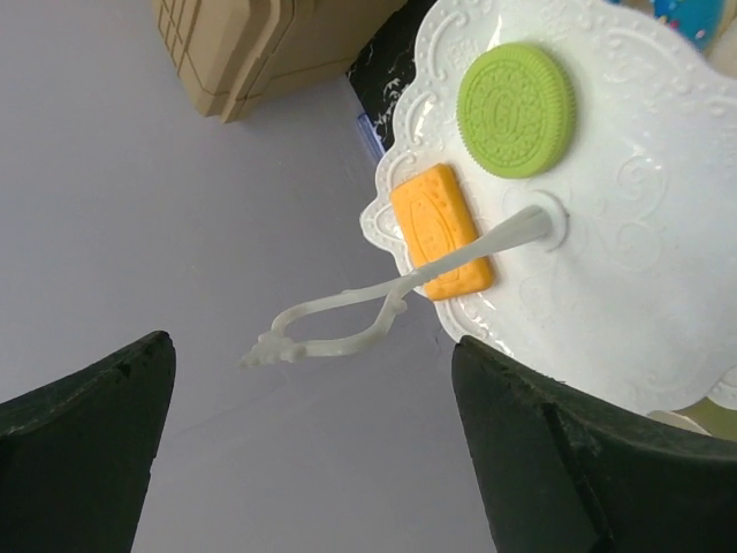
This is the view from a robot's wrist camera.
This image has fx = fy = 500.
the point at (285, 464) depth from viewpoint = 55.9 centimeters.
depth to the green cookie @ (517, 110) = 16.7 centimeters.
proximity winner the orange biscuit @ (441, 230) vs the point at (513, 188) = The point at (513, 188).
